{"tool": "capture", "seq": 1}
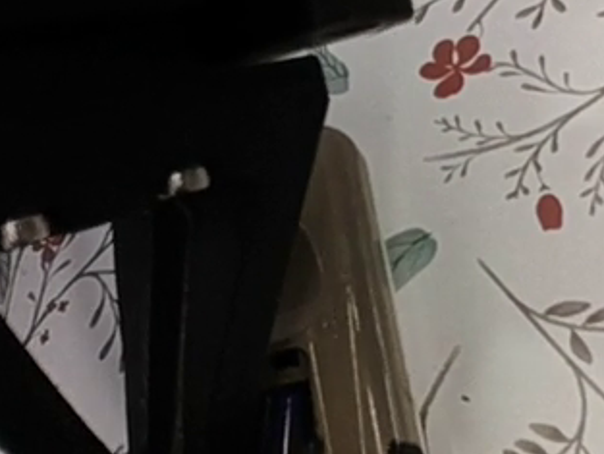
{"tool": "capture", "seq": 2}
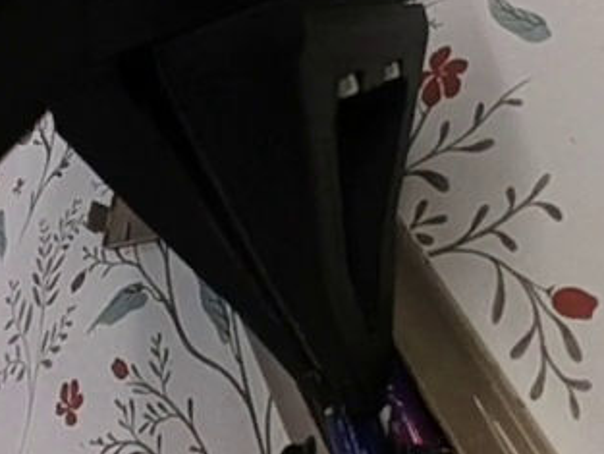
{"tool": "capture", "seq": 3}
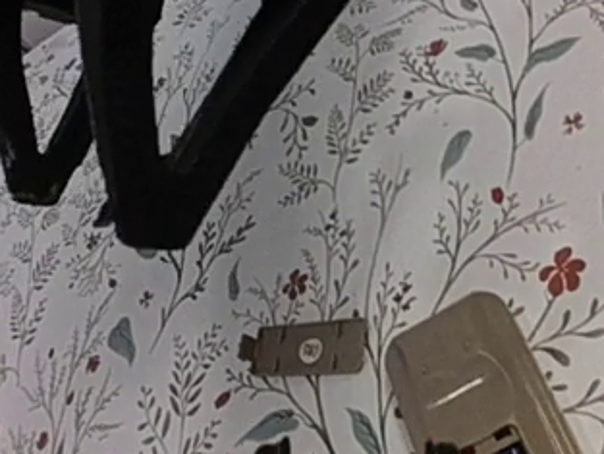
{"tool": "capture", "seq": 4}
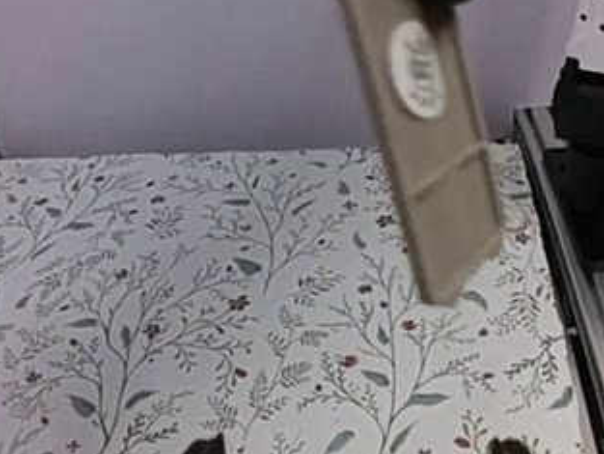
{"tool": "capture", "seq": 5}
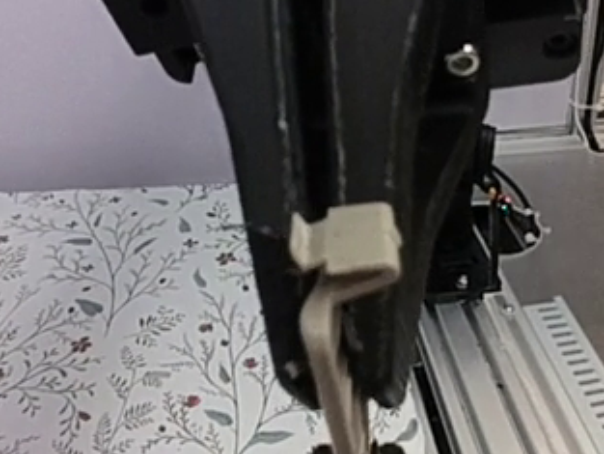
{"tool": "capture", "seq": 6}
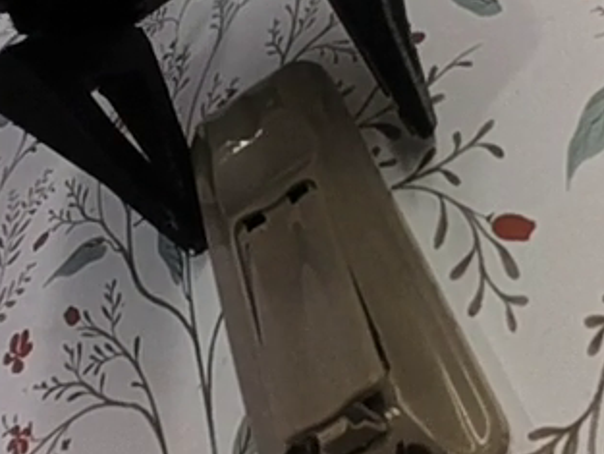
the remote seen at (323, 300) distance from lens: 13.2 cm
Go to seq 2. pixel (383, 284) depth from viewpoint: 12.9 cm
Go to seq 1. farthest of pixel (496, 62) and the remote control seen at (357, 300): Pixel (496, 62)
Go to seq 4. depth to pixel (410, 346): 47.9 cm
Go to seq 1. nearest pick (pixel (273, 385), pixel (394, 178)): Pixel (273, 385)
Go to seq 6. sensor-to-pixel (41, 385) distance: 20.6 cm
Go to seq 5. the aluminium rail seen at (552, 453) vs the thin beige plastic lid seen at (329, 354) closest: The thin beige plastic lid
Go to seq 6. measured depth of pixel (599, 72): 15.2 cm
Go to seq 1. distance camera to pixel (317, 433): 10.8 cm
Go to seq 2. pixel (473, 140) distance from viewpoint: 16.6 cm
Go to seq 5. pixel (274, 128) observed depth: 7.8 cm
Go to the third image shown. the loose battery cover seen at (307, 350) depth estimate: 27.5 cm
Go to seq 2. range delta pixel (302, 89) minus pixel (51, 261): -18.1 cm
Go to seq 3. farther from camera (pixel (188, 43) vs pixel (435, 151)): Pixel (188, 43)
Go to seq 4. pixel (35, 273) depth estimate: 61.4 cm
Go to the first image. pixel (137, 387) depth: 9.9 cm
